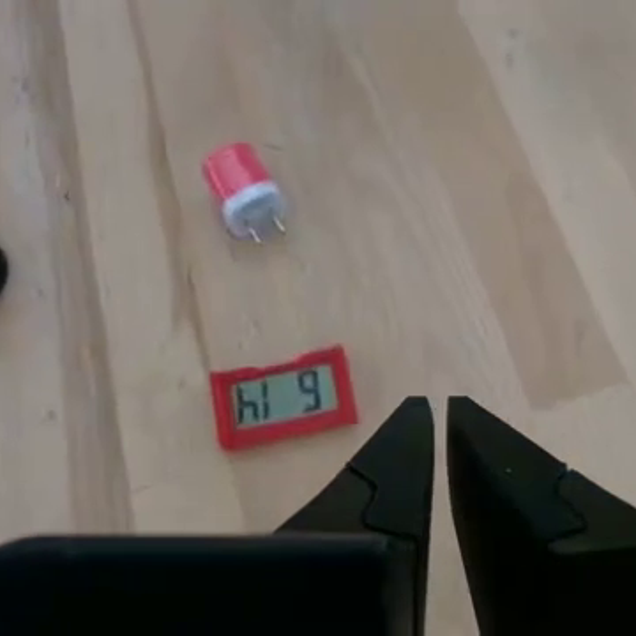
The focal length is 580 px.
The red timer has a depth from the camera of 10.1 in.
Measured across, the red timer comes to 1.3 in.
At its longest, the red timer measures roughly 2.4 in.
